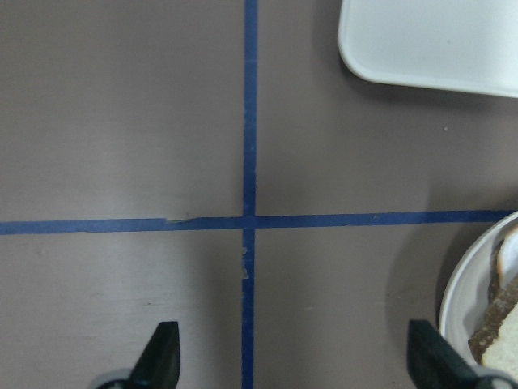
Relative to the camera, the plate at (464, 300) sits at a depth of 0.317 metres.
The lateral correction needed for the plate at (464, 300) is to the right.
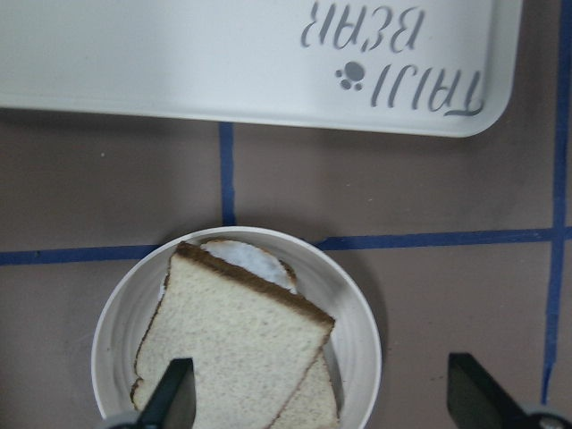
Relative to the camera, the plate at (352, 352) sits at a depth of 0.305 metres.
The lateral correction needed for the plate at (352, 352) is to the right.
